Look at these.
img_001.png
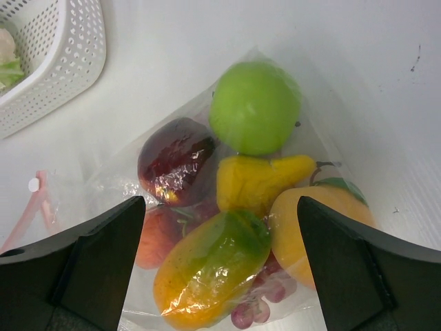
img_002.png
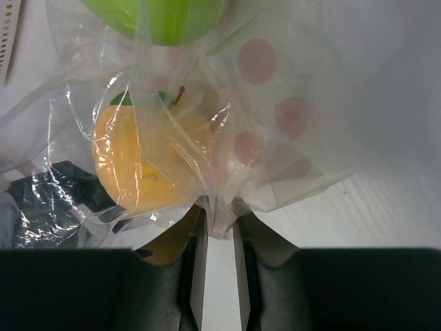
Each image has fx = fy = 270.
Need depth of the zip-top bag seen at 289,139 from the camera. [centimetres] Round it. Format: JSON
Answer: {"result_cm": 16}
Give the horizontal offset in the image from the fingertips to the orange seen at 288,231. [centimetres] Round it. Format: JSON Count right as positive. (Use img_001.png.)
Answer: {"right_cm": 5}
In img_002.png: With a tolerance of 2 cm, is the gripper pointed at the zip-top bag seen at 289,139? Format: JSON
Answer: {"result": false}
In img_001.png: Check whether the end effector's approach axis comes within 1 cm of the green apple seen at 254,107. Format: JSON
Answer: {"result": false}
